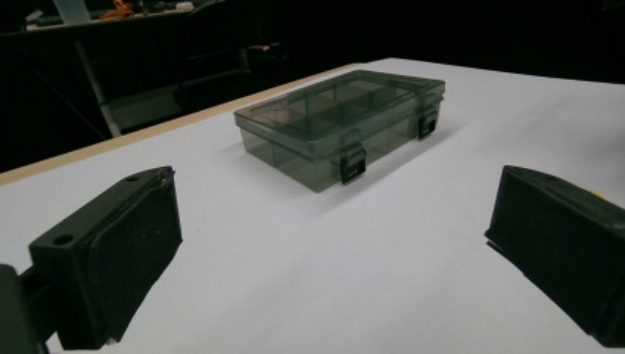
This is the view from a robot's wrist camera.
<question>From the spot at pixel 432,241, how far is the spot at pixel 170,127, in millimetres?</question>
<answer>435 mm</answer>
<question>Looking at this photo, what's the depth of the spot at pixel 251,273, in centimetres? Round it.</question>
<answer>21 cm</answer>
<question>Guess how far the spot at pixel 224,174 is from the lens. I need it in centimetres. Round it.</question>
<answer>32 cm</answer>
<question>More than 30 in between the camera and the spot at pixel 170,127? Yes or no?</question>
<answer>No</answer>
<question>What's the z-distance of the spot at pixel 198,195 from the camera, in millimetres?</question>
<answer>294 mm</answer>
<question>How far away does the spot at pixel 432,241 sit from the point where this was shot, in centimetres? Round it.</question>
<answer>22 cm</answer>
